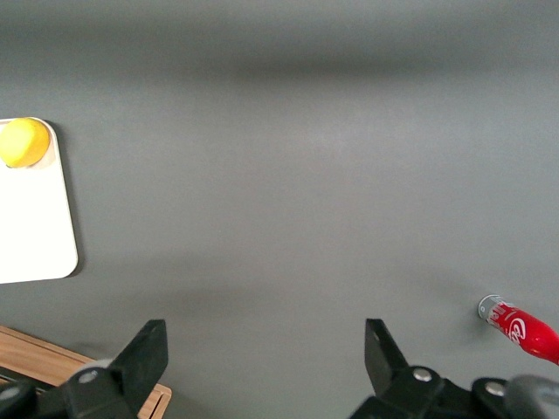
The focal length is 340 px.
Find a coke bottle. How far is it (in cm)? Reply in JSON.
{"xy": [523, 330], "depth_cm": 50.4}
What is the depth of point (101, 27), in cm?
52.6
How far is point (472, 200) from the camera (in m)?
0.58
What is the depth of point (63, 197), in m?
0.56
